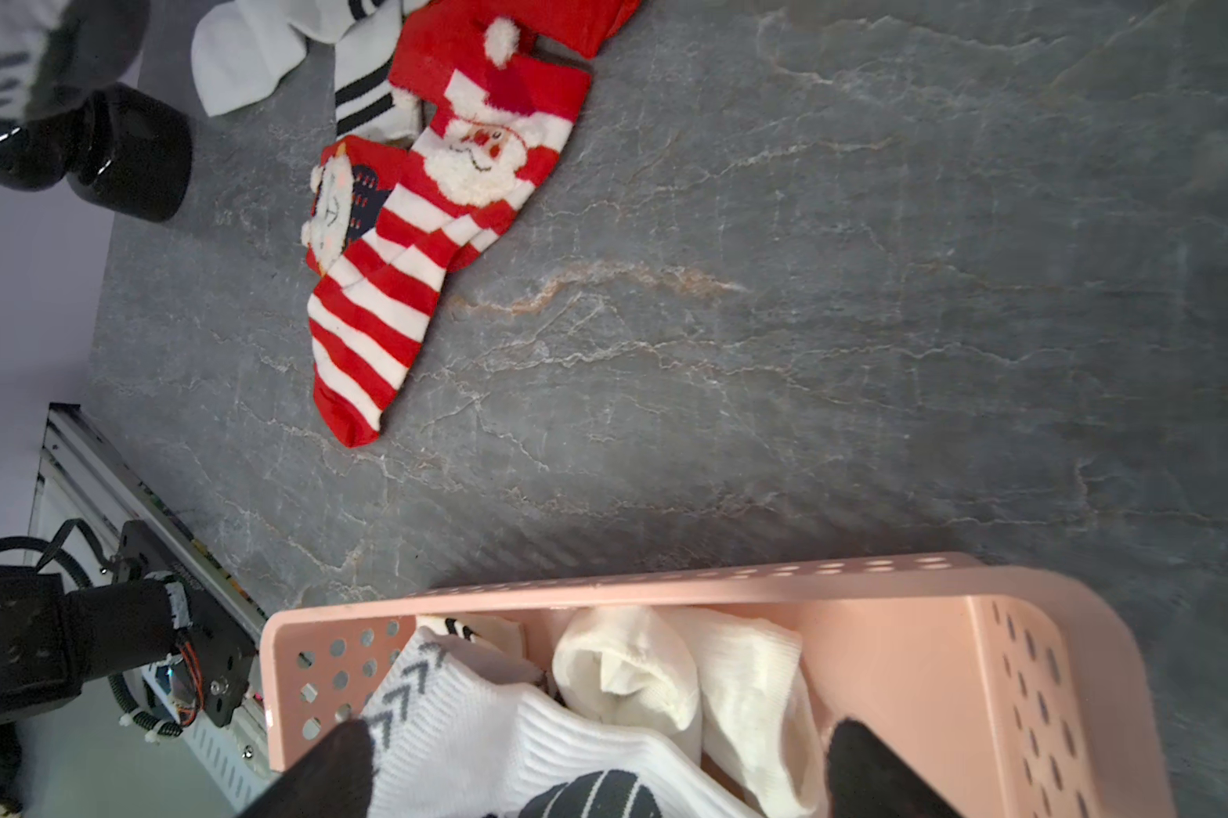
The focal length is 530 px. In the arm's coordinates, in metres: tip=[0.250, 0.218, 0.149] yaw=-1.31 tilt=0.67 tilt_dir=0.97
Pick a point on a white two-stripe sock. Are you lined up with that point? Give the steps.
White two-stripe sock: at (567, 794)
Spot straight below the gripper: (736, 610)
Offset right in the picture ≈ -0.049 m
Offset up in the picture ≈ -0.057 m
Picture right, in the arm's axes = (cos(yaw), sin(yaw)) = (cos(-1.31), sin(-1.31)) = (0.258, -0.966)
Picture up, in the arm's axes = (-sin(yaw), cos(yaw)) = (0.966, 0.258)
Move = offset right × picture right + offset up × picture up = -0.049 × (0.258, -0.966) + (-0.057) × (0.966, 0.258) = (-0.068, 0.033) m
Goal = tip + move = (0.250, 0.218) + (-0.068, 0.033) = (0.182, 0.251) m
Distance to move = √((-0.068)² + 0.033²) = 0.076 m
Lined up (within 0.02 m)? 0.076 ≥ 0.02, so no
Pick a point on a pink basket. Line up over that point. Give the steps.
Pink basket: at (984, 667)
Spot straight below the gripper: (736, 610)
Offset right in the picture ≈ 0.079 m
Offset up in the picture ≈ -0.014 m
Picture right, in the arm's axes = (cos(yaw), sin(yaw)) = (cos(-1.31), sin(-1.31)) = (0.258, -0.966)
Picture up, in the arm's axes = (-sin(yaw), cos(yaw)) = (0.966, 0.258)
Move = offset right × picture right + offset up × picture up = 0.079 × (0.258, -0.966) + (-0.014) × (0.966, 0.258) = (0.007, -0.080) m
Goal = tip + move = (0.250, 0.218) + (0.007, -0.080) = (0.257, 0.138) m
Distance to move = √(0.007² + (-0.080)²) = 0.080 m
Lined up already (within 0.02 m)? 0.080 ≥ 0.02, so no
